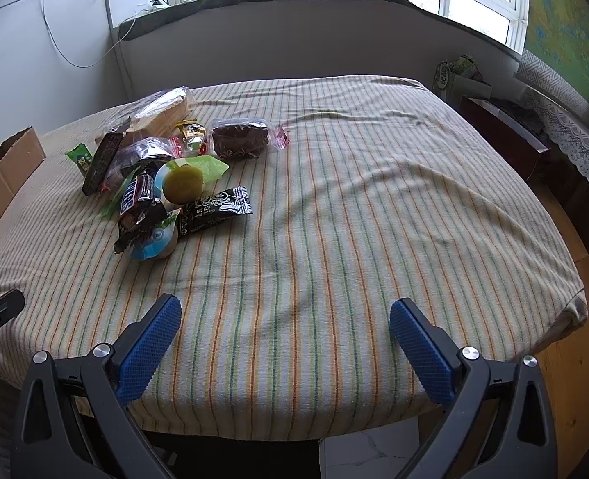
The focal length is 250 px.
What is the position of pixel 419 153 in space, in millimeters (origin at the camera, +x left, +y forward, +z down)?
(-119, 209, -79)

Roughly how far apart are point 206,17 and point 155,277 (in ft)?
2.546

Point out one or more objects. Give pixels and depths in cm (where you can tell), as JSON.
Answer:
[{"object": "lace cloth", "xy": [565, 130]}, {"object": "wooden floor", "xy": [577, 369]}, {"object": "black packet", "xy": [217, 209], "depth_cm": 14.9}, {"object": "yellow round cake", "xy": [182, 180], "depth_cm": 14.7}, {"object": "brown cake", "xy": [241, 139], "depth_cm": 18.3}]

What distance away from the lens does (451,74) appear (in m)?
0.567

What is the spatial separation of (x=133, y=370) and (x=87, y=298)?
9.4cm

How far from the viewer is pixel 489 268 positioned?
131mm

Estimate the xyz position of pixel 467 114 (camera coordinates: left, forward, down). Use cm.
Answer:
(-53.2, 56.6, -36.8)

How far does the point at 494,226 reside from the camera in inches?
5.92

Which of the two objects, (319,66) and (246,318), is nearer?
(246,318)

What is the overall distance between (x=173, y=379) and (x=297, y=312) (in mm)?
70

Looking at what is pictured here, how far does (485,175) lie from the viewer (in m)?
0.187

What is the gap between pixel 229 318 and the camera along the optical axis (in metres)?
0.118

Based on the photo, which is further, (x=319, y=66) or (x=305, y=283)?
(x=319, y=66)

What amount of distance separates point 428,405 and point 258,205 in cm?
16.0

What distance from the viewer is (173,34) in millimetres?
511

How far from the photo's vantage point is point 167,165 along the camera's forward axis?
5.53 inches

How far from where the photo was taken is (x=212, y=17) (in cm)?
49.2

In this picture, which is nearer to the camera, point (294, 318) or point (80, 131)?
point (294, 318)
